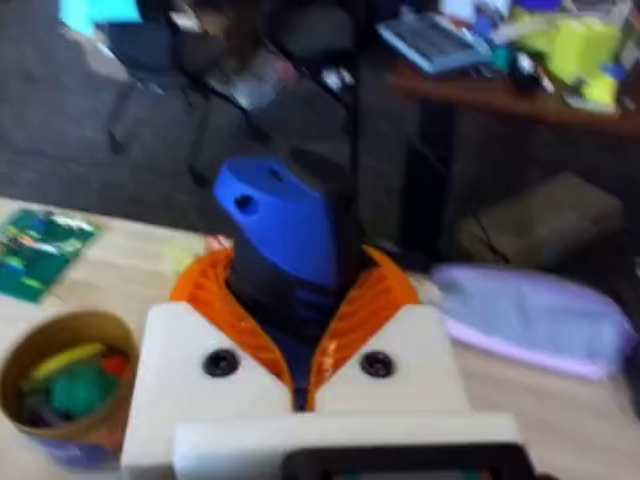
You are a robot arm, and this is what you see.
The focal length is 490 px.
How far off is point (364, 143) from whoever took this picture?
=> 266.5 centimeters
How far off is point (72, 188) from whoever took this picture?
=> 232.5 centimeters
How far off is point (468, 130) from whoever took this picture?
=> 267.9 centimeters
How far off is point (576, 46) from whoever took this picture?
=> 137.8 centimeters
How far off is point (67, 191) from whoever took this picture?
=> 231.5 centimeters
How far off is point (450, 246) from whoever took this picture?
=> 208.5 centimeters
